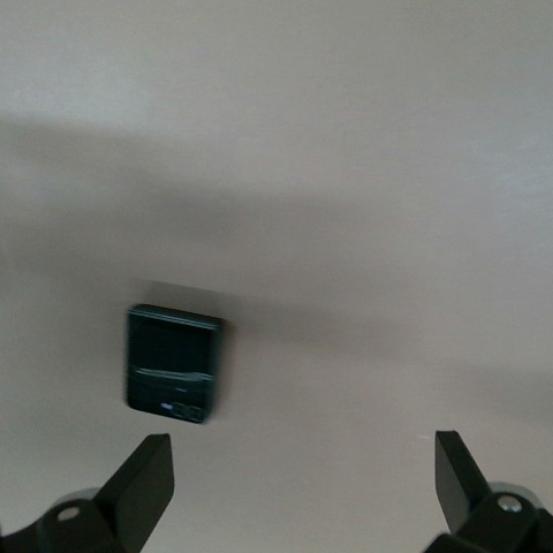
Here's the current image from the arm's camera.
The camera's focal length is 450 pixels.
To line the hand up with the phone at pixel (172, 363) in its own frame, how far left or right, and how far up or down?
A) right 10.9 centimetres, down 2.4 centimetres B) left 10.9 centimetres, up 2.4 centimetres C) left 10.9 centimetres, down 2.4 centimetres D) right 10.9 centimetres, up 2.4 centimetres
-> C
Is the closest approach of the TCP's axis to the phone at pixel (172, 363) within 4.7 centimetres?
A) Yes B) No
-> B
